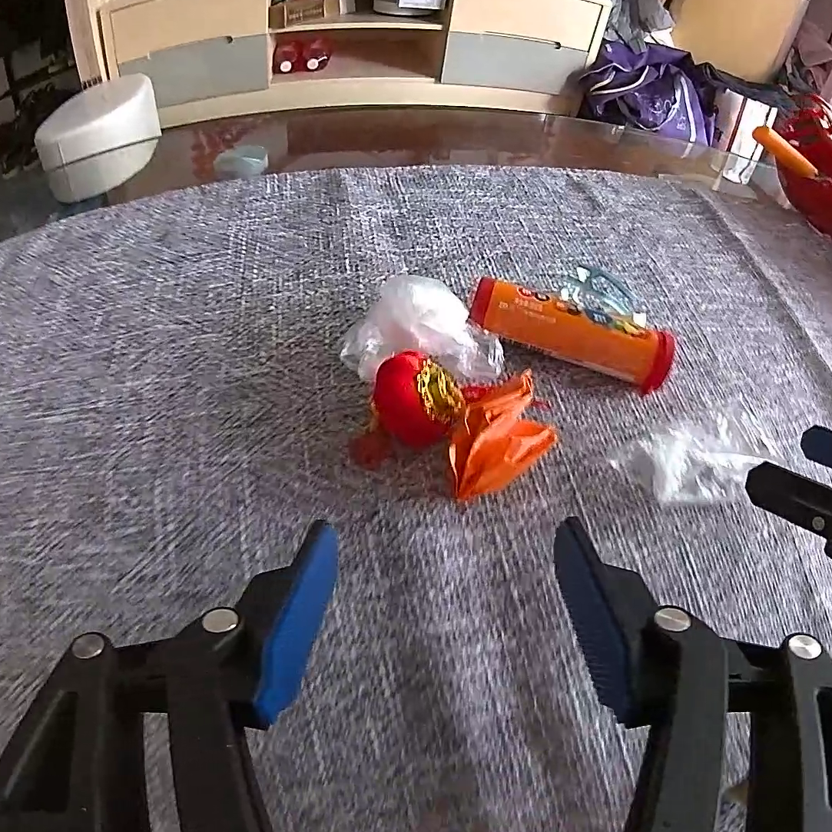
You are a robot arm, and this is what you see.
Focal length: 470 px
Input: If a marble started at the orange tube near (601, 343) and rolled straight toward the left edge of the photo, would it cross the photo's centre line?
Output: yes
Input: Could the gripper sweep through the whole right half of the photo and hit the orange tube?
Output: yes
